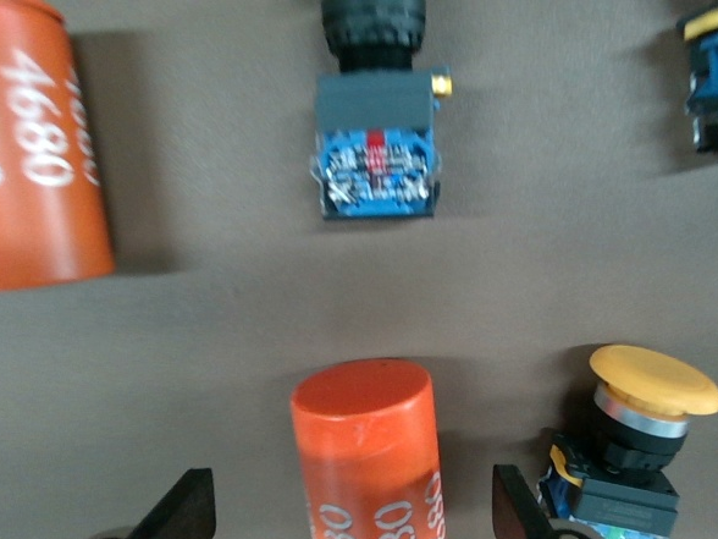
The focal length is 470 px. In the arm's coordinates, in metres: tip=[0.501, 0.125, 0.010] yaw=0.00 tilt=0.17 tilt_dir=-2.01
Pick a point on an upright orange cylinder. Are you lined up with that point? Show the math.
Upright orange cylinder: at (368, 465)
Where the gripper would land: (356, 477)
Error right in the picture ≈ 0.006 m
Error up in the picture ≈ 0.019 m
Picture right, in the arm's axes = (cos(yaw), sin(yaw)) = (cos(0.00), sin(0.00)) = (1.000, 0.000)
Picture up, in the arm's axes = (-sin(yaw), cos(yaw)) = (0.000, 1.000)
Move = error right × picture right + error up × picture up = 0.006 × (1.000, 0.000) + 0.019 × (0.000, 1.000) = (0.006, 0.019) m
Goal = tip + move = (0.501, 0.125) + (0.006, 0.019) = (0.507, 0.144) m
Distance to move = √(0.006² + 0.019²) = 0.01992 m
Lined up (within 0.02 m)? 0.01992 < 0.02, so yes
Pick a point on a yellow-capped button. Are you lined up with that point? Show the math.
Yellow-capped button: at (639, 443)
Where the gripper would land: (356, 477)
Error right in the picture ≈ 0.090 m
Error up in the picture ≈ 0.019 m
Picture right, in the arm's axes = (cos(yaw), sin(yaw)) = (cos(0.00), sin(0.00)) = (1.000, 0.000)
Picture up, in the arm's axes = (-sin(yaw), cos(yaw)) = (0.000, 1.000)
Move = error right × picture right + error up × picture up = 0.090 × (1.000, 0.000) + 0.019 × (0.000, 1.000) = (0.090, 0.019) m
Goal = tip + move = (0.501, 0.125) + (0.090, 0.019) = (0.591, 0.144) m
Distance to move = √(0.090² + 0.019²) = 0.092 m
Lined up (within 0.02 m)? 0.092 ≥ 0.02, so no
